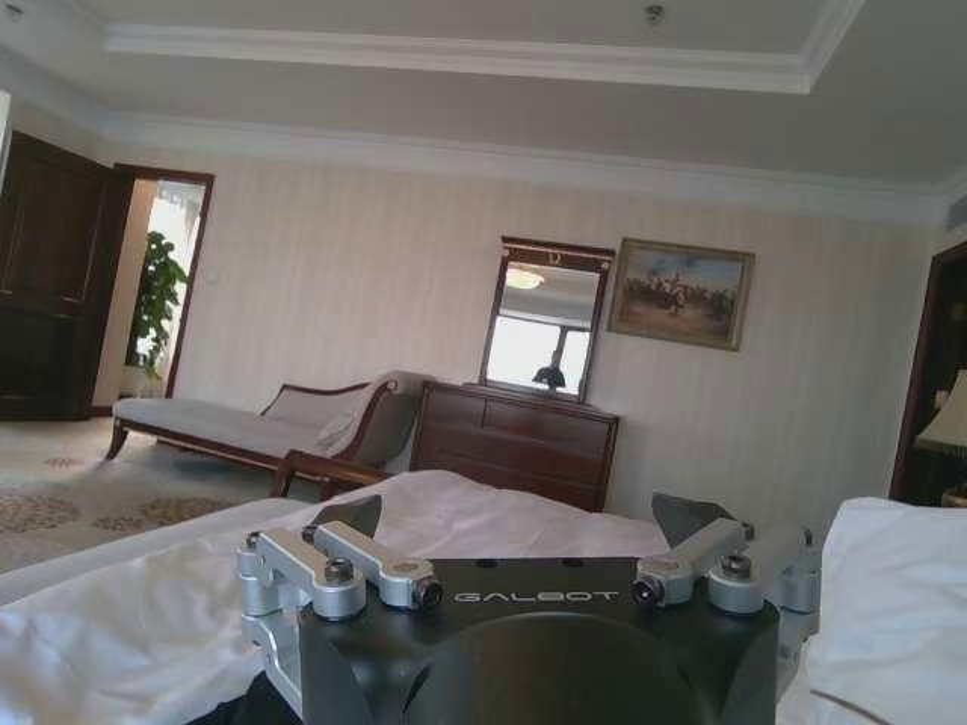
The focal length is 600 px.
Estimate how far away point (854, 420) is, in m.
3.40
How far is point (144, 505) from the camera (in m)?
2.89
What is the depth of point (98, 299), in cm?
455.7
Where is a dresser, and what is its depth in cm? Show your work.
Location: (546, 446)
Opposite edges: (418, 425), (611, 462)
Span in the image = sqrt((611 - 418)^2 + (462 - 425)^2) = 197 px
Real span ≈ 111.3 cm
Depth = focal length * real span / span in the image = 600 * 111.3 / 197 = 339.0 cm
